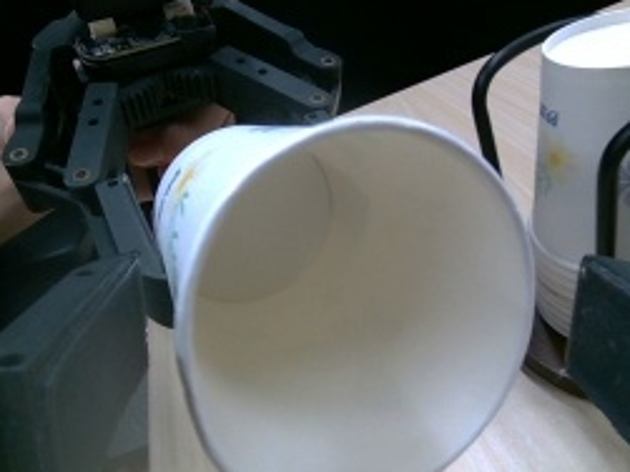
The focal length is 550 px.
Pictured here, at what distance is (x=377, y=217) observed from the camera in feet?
0.465

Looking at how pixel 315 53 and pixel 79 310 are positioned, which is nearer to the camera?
pixel 79 310

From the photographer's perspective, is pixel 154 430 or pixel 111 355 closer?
pixel 111 355

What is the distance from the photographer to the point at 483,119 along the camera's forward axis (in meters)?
0.231

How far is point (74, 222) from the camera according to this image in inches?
16.09

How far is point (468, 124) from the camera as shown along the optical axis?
456 mm

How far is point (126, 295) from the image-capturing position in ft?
0.277

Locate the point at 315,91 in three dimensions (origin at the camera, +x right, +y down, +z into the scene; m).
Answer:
(0.000, -0.047, 0.178)

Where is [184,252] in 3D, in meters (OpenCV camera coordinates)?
(-0.020, 0.003, 0.083)

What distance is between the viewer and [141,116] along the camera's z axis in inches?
7.65

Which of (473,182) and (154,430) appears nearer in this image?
(473,182)

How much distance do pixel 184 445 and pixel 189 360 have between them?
0.218 metres

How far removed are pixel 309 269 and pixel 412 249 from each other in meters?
0.042

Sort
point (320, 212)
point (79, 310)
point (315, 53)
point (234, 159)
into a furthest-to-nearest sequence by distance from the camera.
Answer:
point (315, 53) > point (320, 212) > point (234, 159) > point (79, 310)

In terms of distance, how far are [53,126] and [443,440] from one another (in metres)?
0.145

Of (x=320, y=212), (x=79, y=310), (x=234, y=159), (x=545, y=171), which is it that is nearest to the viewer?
(x=79, y=310)

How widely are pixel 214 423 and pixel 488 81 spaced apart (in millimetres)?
184

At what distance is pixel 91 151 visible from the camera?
157 millimetres

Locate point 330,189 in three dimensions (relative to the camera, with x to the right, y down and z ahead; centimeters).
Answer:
(0.4, -1.3, 15.9)

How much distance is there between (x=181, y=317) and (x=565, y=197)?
0.173 metres

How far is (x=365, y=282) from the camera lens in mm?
146

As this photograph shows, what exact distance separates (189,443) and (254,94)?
0.600 feet

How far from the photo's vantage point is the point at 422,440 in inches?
4.44
